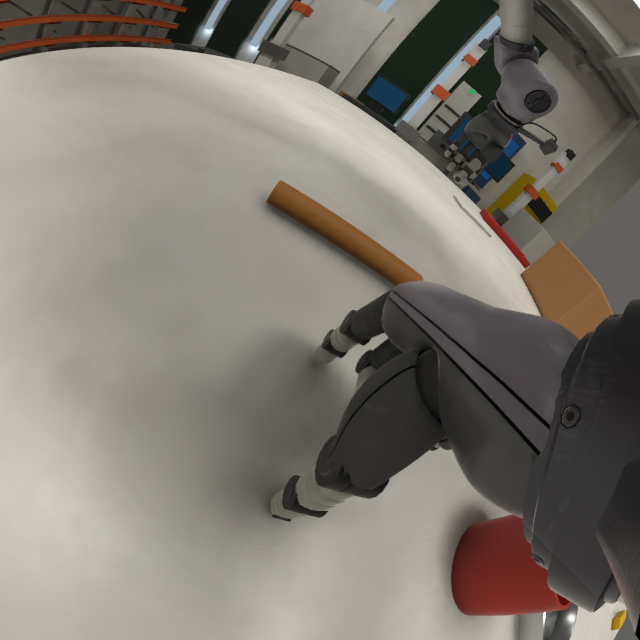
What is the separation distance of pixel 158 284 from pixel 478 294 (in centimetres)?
58.5

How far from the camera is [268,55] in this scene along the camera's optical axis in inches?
87.74

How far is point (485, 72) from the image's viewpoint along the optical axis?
2.808 m

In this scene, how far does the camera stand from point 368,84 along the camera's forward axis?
11.618 ft

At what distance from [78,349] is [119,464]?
65 millimetres

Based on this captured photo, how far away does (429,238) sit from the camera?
22.28 inches

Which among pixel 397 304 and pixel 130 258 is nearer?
pixel 397 304

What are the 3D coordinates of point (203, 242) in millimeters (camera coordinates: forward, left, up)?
(214, 93, 62)

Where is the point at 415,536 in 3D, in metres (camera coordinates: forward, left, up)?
(0.161, -0.069, -0.156)

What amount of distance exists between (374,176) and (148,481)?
2.316 feet

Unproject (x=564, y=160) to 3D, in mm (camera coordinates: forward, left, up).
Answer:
(2461, -3251, 2121)

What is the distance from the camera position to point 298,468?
0.505 ft

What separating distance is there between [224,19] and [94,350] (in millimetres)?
6467

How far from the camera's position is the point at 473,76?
9.608 ft

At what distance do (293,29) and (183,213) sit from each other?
359.1cm

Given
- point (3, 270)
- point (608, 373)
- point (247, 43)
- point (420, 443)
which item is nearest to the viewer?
point (608, 373)

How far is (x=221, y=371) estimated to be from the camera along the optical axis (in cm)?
16.4

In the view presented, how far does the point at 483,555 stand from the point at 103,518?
0.245m

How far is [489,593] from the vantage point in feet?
0.381

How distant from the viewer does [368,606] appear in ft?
0.373

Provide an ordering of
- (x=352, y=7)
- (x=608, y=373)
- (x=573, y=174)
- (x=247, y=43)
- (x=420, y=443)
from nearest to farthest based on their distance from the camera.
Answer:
1. (x=608, y=373)
2. (x=420, y=443)
3. (x=352, y=7)
4. (x=573, y=174)
5. (x=247, y=43)

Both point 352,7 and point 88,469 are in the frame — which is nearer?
point 88,469
